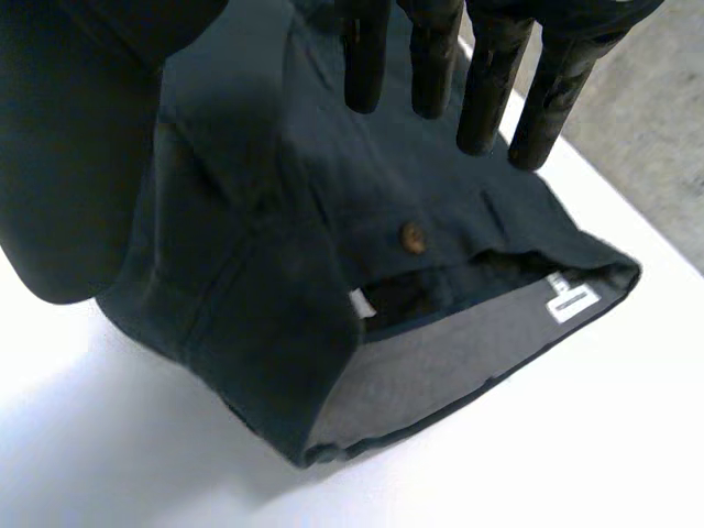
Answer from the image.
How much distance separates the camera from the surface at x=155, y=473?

18.1 centimeters or so.

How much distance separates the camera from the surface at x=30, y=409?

18.1 centimeters or so.

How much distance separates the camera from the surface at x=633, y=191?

61.2 centimeters or so.

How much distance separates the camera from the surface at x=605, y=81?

60.7 centimeters or so.

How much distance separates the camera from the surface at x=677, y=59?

55.0 centimeters or so.

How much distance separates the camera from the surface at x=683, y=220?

58.0 centimeters or so.

